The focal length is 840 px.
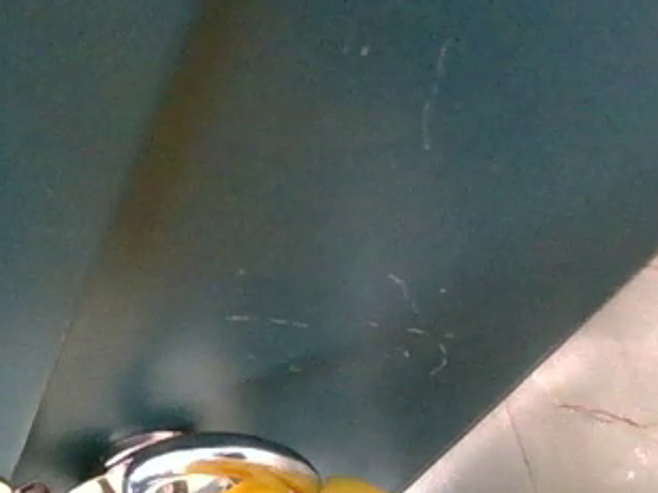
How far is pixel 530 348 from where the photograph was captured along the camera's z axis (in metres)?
0.099

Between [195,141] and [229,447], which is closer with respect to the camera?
[195,141]

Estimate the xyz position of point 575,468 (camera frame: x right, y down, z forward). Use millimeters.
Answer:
(28, 26, 99)

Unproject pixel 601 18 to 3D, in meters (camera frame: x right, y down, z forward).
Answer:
(0.020, -0.017, 0.061)

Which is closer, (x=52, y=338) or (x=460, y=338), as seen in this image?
(x=52, y=338)

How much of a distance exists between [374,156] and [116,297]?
0.99 inches

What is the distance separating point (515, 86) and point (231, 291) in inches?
1.19

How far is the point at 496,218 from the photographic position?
0.077m

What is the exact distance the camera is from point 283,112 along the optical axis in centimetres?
6.0

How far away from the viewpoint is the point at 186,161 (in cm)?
6.1

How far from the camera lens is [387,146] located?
66mm

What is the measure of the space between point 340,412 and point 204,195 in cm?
4.4

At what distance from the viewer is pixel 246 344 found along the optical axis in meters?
0.083

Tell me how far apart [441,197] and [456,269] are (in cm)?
1.2

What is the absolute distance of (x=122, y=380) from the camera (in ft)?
0.268

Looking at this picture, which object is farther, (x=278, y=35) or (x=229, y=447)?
(x=229, y=447)

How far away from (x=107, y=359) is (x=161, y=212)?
0.020 meters

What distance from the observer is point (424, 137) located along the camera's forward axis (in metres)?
0.066

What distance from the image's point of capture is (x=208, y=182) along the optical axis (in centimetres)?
6.4

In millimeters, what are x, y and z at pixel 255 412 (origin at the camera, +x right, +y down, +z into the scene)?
(-8, 19, 95)

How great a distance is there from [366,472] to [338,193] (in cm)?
5.9
